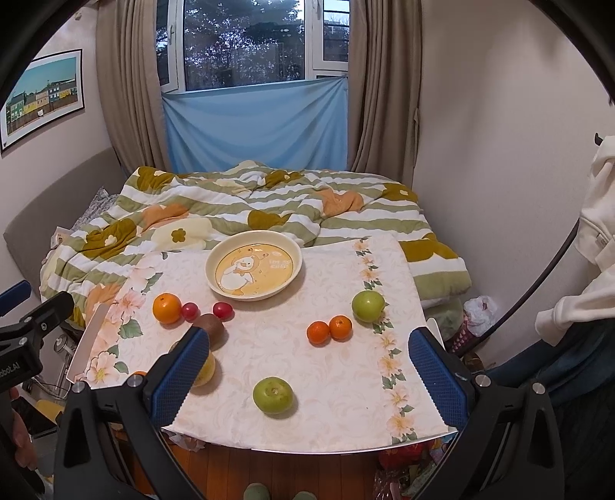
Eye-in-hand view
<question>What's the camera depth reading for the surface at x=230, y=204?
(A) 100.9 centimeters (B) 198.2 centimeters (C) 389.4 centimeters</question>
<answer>A</answer>
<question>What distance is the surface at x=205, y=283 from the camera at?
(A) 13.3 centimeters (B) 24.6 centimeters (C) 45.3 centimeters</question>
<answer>C</answer>
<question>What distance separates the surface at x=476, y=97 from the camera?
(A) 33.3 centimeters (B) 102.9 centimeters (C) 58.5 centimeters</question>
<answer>C</answer>
